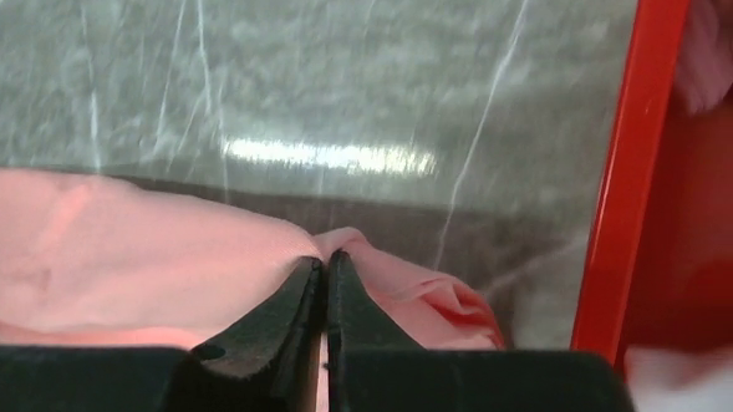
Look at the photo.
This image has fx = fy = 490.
- Is the cloth at pixel (54, 259) within a radius of 0.6 m around the gripper fingertips?
- yes
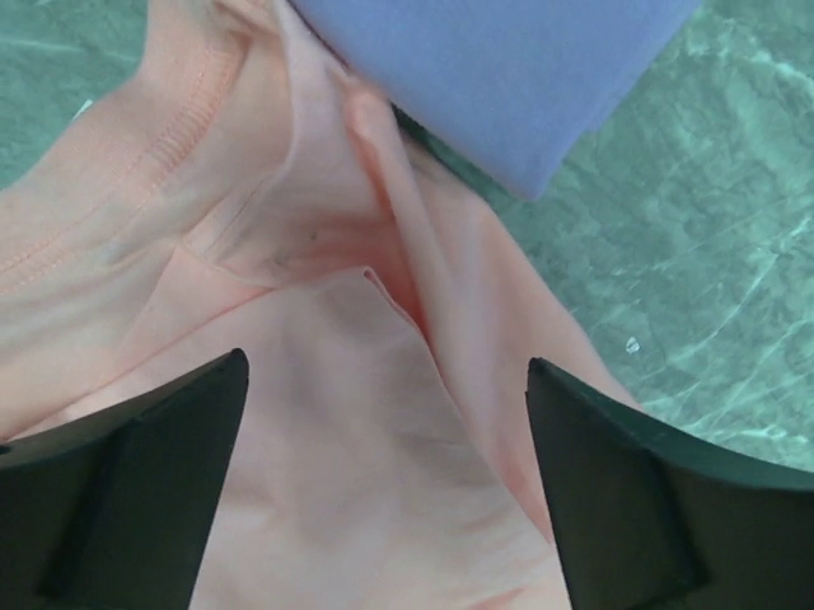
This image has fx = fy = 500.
- Is the cloth at pixel (242, 200) within a radius of 0.2 m around the gripper fingertips?
- yes
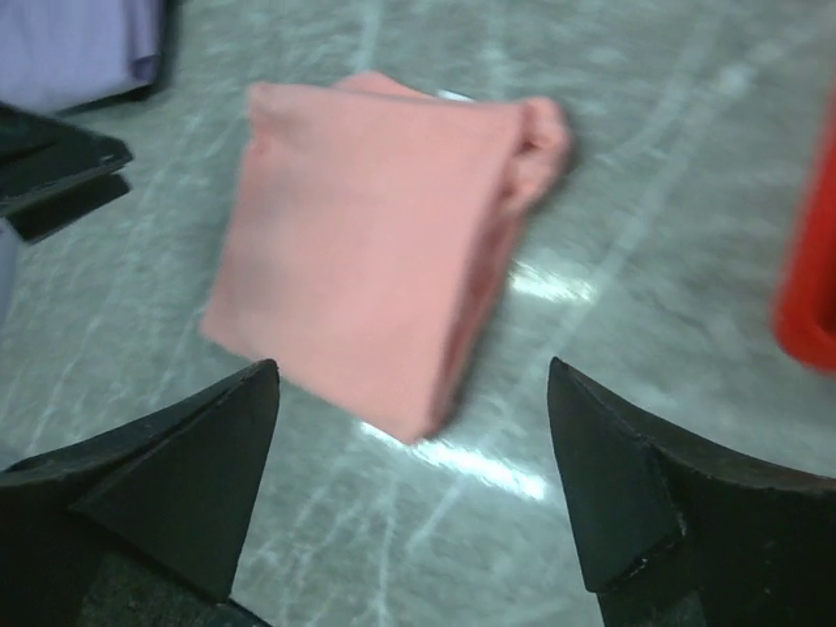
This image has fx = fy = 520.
- Is the fabric at pixel (387, 195) within a radius of 0.39 m around the gripper fingertips?
- yes
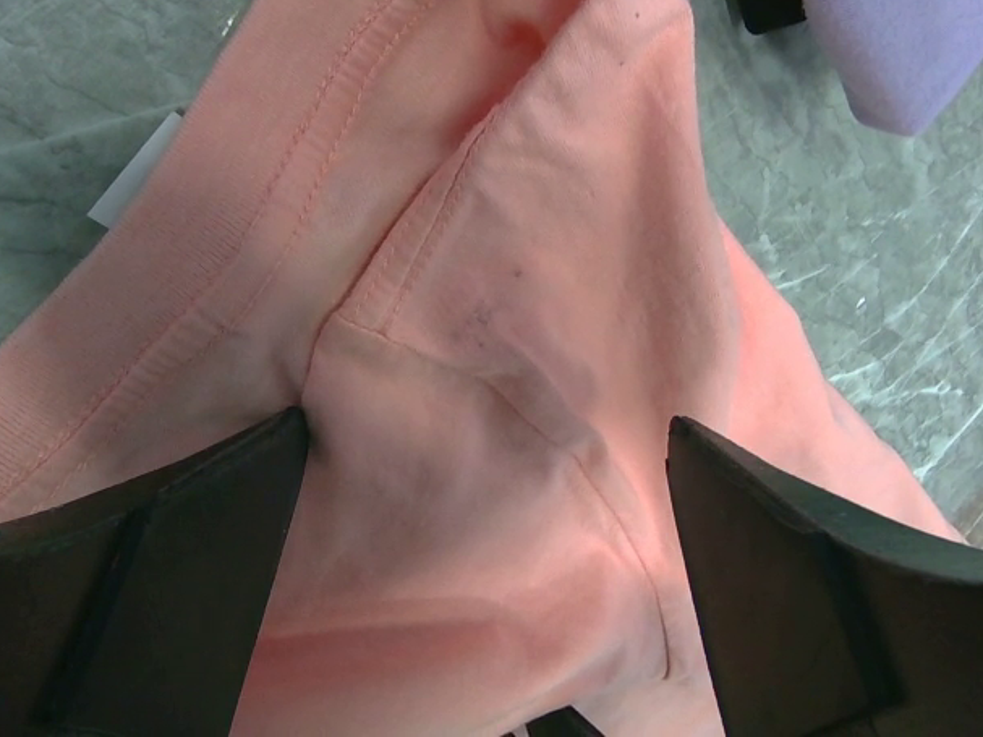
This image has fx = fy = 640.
- Is the cloth at pixel (425, 222) within a radius of 0.1 m around the gripper fingertips?
- yes
